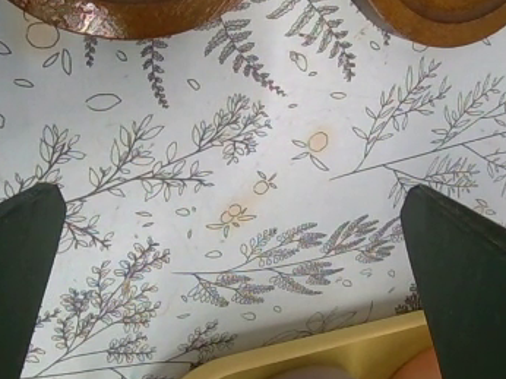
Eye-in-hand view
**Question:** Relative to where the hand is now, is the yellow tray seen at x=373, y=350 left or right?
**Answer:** Right.

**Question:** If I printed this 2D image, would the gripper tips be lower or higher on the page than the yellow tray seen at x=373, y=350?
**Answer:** Higher.

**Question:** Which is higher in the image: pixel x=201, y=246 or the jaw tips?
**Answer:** The jaw tips.

